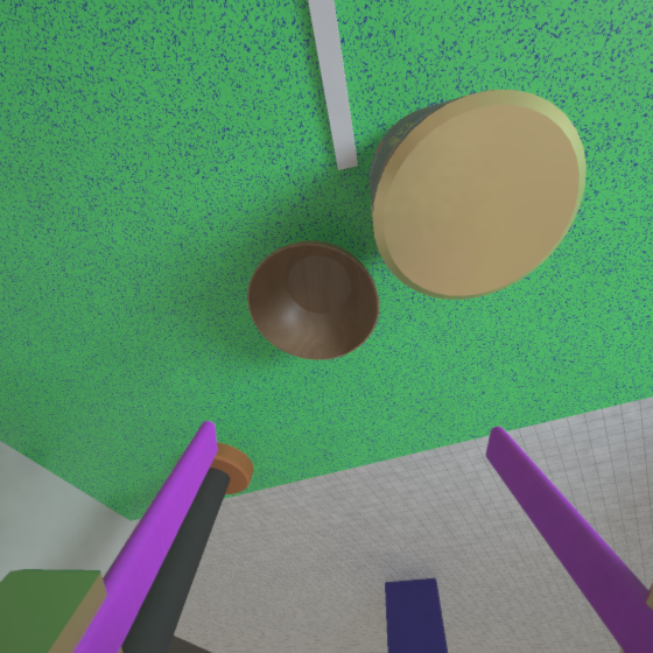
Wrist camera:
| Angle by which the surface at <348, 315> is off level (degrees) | 49 deg |
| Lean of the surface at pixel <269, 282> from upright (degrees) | 35 deg |
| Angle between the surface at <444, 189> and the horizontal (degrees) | 0 deg |
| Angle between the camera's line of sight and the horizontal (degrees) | 56 deg |
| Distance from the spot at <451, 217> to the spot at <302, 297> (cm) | 16 centimeters |
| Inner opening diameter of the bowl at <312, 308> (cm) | 9 centimeters |
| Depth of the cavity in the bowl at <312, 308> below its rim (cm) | 4 centimeters |
